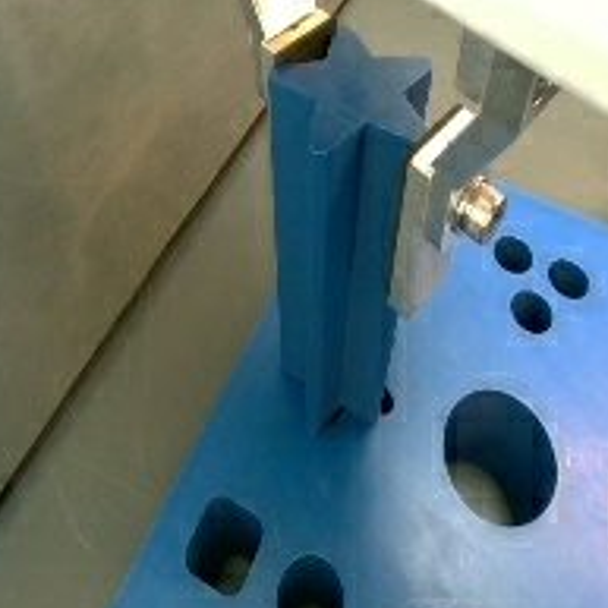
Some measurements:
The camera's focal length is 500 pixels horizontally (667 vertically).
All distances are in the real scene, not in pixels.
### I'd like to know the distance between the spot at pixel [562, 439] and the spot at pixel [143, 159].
240mm

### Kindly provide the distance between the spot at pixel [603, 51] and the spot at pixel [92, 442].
240mm

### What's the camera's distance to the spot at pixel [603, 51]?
68mm

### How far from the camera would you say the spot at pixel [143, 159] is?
287mm

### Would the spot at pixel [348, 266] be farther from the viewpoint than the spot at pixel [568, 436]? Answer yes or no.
No

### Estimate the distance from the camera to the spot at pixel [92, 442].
243mm

